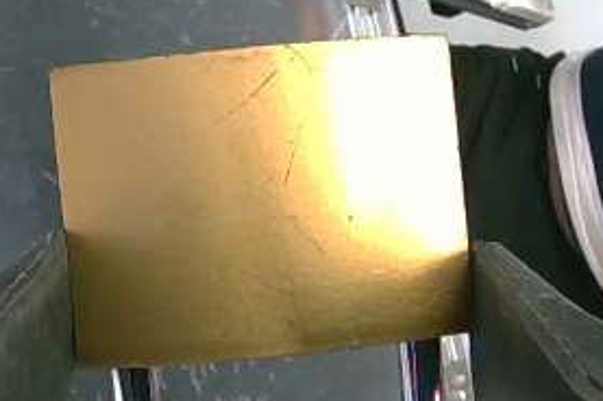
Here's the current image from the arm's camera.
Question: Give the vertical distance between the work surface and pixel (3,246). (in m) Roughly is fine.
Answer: 0.00

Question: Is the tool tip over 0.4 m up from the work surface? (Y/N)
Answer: N

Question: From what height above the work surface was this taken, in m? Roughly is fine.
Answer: 0.37

